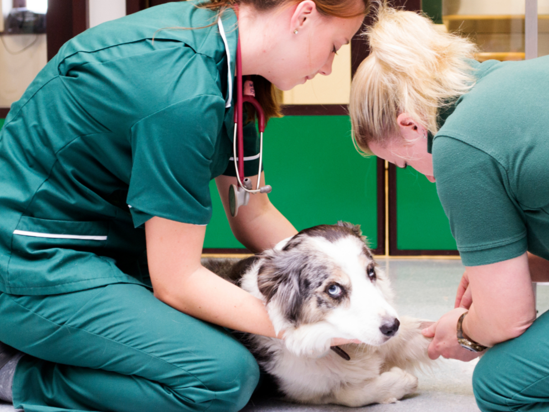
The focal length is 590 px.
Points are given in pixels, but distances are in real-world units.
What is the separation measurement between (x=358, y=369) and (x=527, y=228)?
2.01ft

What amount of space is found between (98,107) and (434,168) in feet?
2.62

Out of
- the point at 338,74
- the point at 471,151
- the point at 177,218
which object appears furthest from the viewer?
the point at 338,74

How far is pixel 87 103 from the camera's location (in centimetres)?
143

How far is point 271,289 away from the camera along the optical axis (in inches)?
59.1

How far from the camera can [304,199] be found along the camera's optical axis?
4.05 meters

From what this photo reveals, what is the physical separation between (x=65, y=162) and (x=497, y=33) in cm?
336

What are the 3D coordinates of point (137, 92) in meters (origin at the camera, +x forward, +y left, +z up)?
(1.38, 0.32, 0.26)

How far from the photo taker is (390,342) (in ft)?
5.59

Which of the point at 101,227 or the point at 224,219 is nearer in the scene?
the point at 101,227

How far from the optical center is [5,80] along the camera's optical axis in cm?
446

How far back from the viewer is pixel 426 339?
5.71ft

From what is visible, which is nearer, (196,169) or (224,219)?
(196,169)

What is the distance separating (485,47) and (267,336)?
3.17 metres

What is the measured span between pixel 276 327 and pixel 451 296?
1551mm

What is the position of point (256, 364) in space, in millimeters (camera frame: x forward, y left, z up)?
(1566, 47, -420)

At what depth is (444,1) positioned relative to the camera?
3.91 meters

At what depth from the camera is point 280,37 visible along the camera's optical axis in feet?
4.93

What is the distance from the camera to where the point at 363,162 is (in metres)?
3.96

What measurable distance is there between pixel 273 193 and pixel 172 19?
2.56 m

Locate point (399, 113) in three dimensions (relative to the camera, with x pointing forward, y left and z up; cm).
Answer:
(127, -27, 20)

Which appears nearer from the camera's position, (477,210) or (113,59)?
(477,210)

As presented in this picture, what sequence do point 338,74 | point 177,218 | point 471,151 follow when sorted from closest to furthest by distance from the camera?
point 471,151 → point 177,218 → point 338,74
